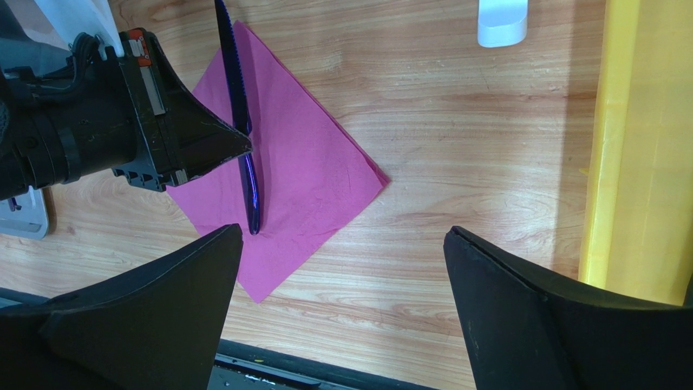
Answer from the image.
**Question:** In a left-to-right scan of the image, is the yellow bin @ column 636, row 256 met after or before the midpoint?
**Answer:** after

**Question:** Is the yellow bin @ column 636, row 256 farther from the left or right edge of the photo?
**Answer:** left

